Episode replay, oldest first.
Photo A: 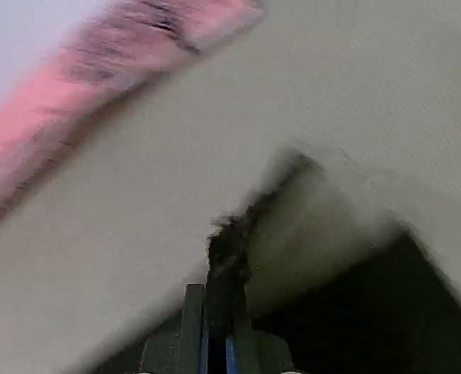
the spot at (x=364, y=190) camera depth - 26cm.
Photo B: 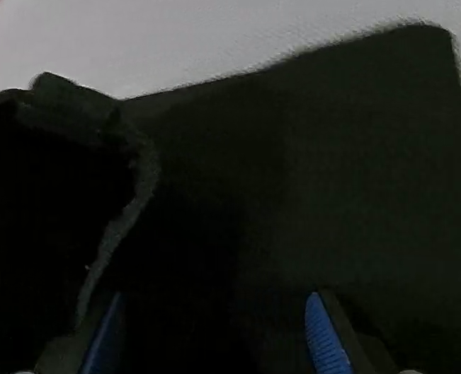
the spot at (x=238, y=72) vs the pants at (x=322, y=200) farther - The spot at (x=238, y=72).
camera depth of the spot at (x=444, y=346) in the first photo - 19cm.
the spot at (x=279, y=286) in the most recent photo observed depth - 14cm.
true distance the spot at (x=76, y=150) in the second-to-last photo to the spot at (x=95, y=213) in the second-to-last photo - 12cm.
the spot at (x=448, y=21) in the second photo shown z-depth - 14cm.
